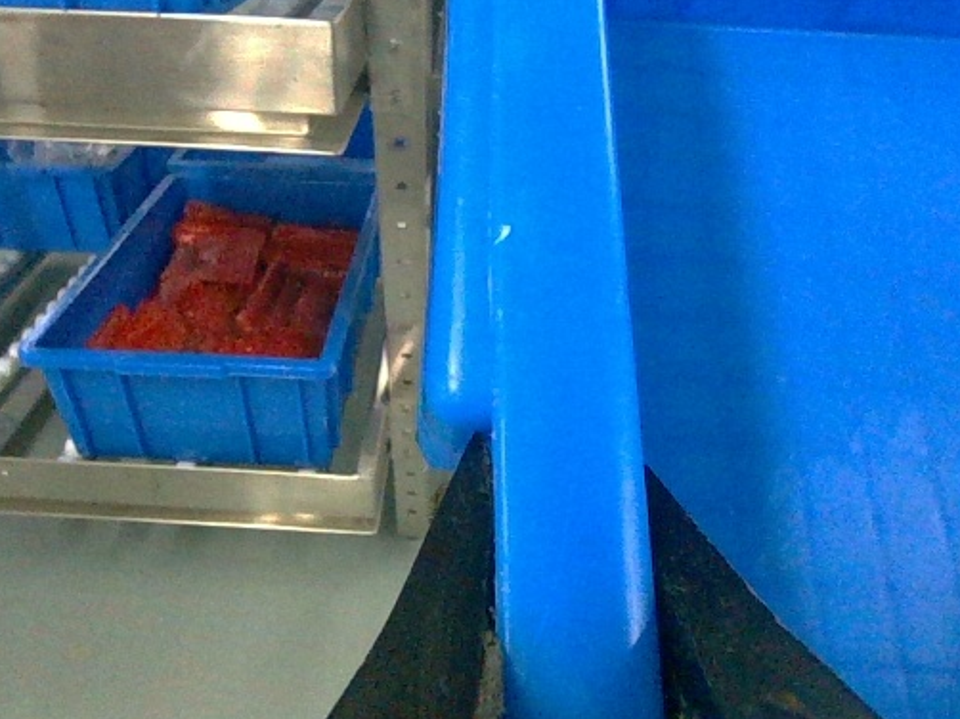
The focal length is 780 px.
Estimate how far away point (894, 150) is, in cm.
29.5
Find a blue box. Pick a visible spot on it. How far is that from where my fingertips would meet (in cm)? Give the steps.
Where the fingertips would meet: pixel (536, 456), depth ≈ 10.0 cm
Blue box: pixel (129, 404), depth ≈ 86.8 cm
Ahead = object depth - fingertip depth = 86.8 - 10.0 = 76.8 cm
Right of the fingertips ≈ -38.8 cm
Down from the fingertips ≈ 11.6 cm
Straight-line distance = √(ahead² + right² + down²) = √(76.8² + (-38.8)² + 11.6²) = 86.8 cm
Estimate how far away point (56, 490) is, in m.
0.92
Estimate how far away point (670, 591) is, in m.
0.07
